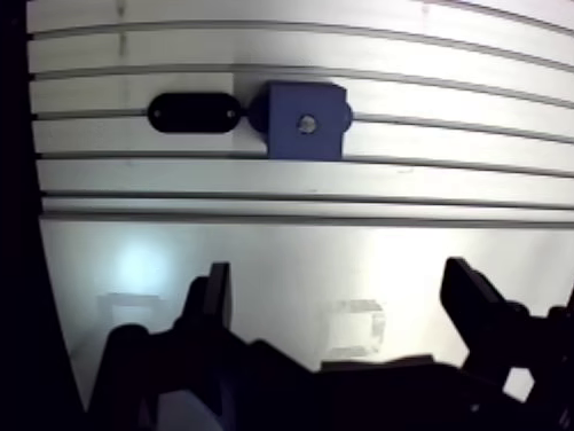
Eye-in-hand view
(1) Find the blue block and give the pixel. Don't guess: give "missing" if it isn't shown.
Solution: (288, 101)
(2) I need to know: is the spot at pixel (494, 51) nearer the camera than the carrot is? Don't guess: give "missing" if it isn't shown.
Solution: missing
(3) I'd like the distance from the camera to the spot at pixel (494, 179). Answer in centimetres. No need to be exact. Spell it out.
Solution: Fifty-four centimetres.
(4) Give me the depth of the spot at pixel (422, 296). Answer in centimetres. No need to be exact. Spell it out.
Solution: Fifty-eight centimetres.
